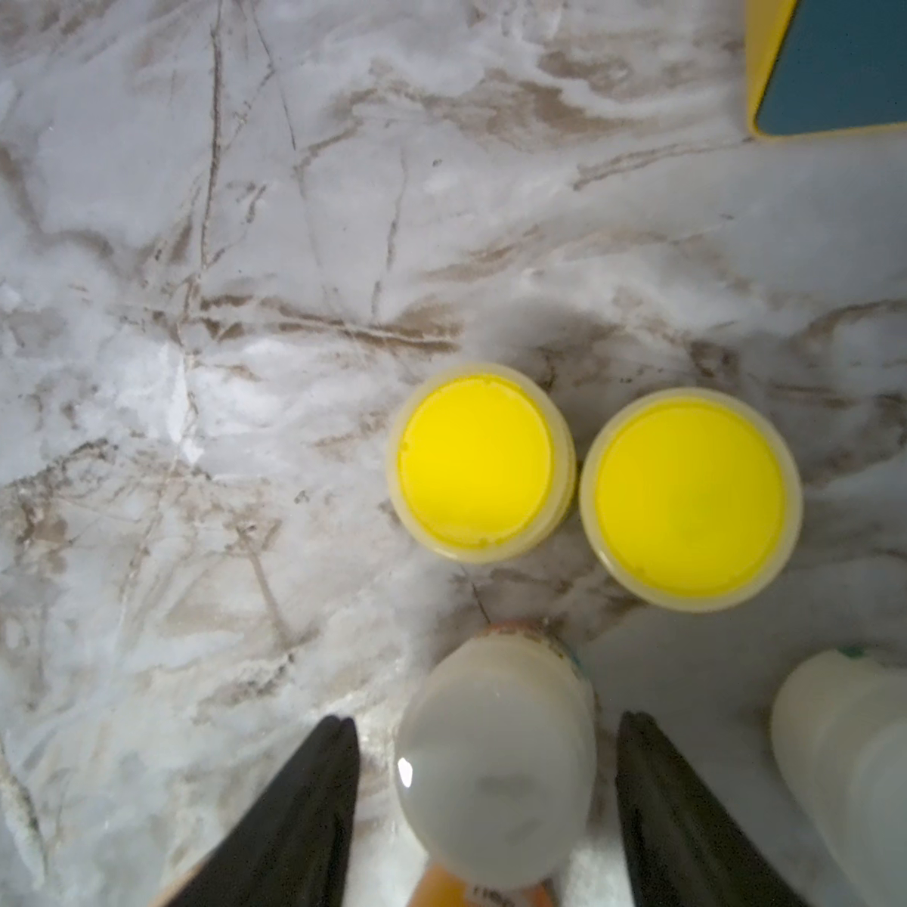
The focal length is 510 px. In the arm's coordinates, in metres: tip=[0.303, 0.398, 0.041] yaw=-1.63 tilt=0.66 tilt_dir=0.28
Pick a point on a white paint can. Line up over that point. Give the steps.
White paint can: pixel (499, 761)
Spot straight below the gripper: (490, 740)
Gap right in the picture ≈ 0.004 m
Gap up in the picture ≈ 0.001 m
Picture right, in the arm's axes = (cos(yaw), sin(yaw)) = (cos(-1.63), sin(-1.63)) = (-0.059, -0.998)
Picture up, in the arm's axes = (-sin(yaw), cos(yaw)) = (0.998, -0.059)
Move = gap right × picture right + gap up × picture up = 0.004 × (-0.059, -0.998) + 0.001 × (0.998, -0.059) = (0.001, -0.004) m
Target = tip + move = (0.303, 0.398) + (0.001, -0.004) = (0.304, 0.394) m
Distance to move = √(0.001² + (-0.004)²) = 0.004 m
Lined up before the move (within 0.02 m)? 0.004 < 0.02, so yes
